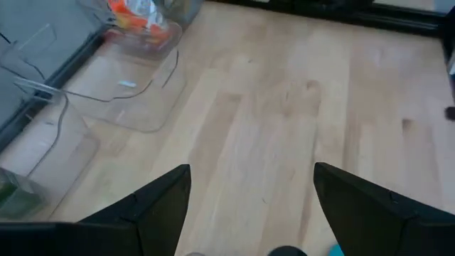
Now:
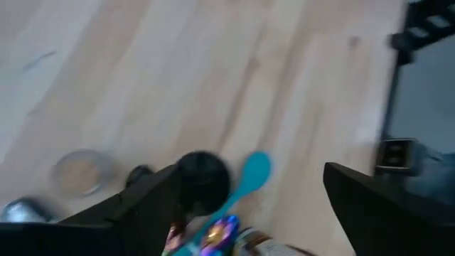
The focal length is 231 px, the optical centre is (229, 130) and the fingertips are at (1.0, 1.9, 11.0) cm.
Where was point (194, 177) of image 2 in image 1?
out of view
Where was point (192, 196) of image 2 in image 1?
out of view
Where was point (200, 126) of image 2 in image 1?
[280, 222]
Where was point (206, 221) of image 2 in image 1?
out of view
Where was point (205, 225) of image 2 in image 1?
out of view
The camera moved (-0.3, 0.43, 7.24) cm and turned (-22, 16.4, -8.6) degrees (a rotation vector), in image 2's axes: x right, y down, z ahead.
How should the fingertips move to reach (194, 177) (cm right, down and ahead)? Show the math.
In image 1: out of view, so can't triangulate
Depth by eye ≈ 16.1 cm
Right of the camera = (x - centre x) · depth / focal length = (194 - 229) · 16.1 / 231 = -2.4 cm
Down from the camera = (y - centre y) · depth / focal length = (177 - 130) · 16.1 / 231 = 3.3 cm
From the fingertips = (right, down, depth) - fingertips = (-2.4, 3.3, 16.1) - (1.0, 1.9, 11.0) = (-3.4, 1.4, 5.1) cm
Would the fingertips close on that exact spot? no
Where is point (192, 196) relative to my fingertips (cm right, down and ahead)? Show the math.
In image 1: out of view, so can't triangulate
Depth by eye ≈ 15.9 cm
Right of the camera = (x - centre x) · depth / focal length = (192 - 229) · 15.9 / 231 = -2.5 cm
Down from the camera = (y - centre y) · depth / focal length = (196 - 130) · 15.9 / 231 = 4.5 cm
From the fingertips = (right, down, depth) - fingertips = (-2.5, 4.5, 15.9) - (1.0, 1.9, 11.0) = (-3.5, 2.6, 4.9) cm
Would the fingertips close on that exact spot? no
